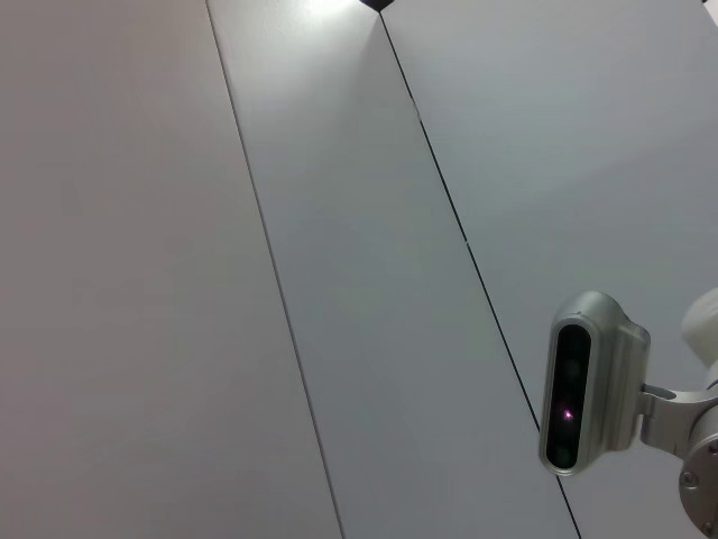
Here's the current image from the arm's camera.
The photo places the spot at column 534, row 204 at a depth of 910 mm.
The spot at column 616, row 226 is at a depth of 834 mm.
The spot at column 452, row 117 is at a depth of 1017 mm.
